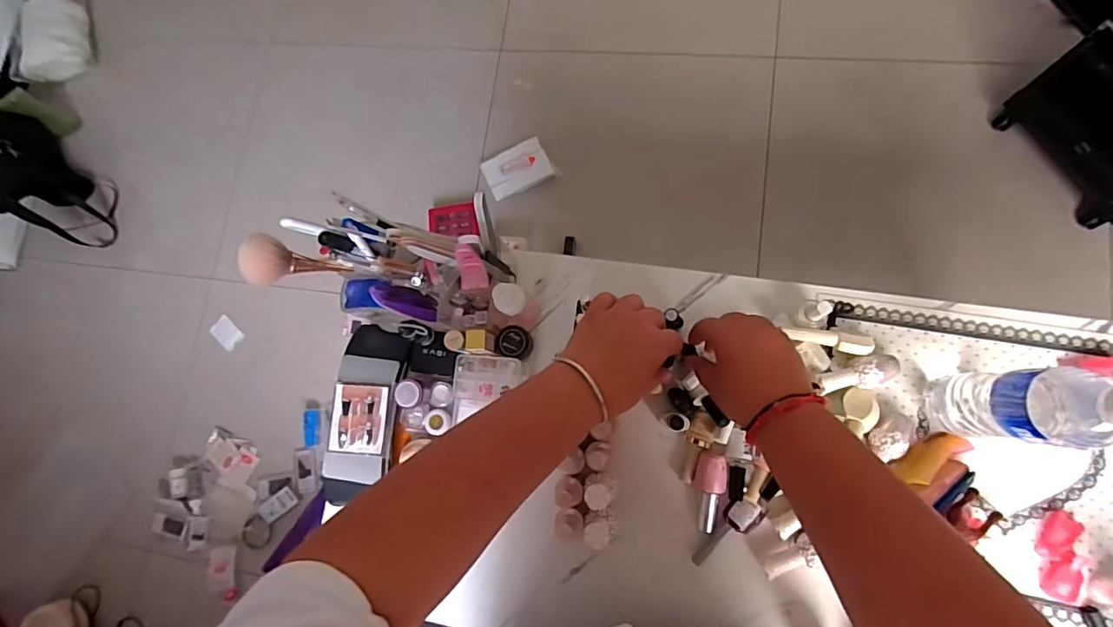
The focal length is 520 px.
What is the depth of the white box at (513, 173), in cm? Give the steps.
Edge pixels: (486, 184), (546, 153)
Actual size ≈ 18.9 cm
Apparent size = √((546 - 486)² + (184 - 153)²) = 68 px
Depth = focal length · actual size / apparent size = 520 · 18.9 / 68 = 144.5 cm
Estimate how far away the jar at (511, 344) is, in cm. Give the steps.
Edge pixels: (493, 343), (533, 343)
Actual size ≈ 4.7 cm
Apparent size = 533 - 493 = 40 px
Depth = focal length · actual size / apparent size = 520 · 4.7 / 40 = 61.1 cm
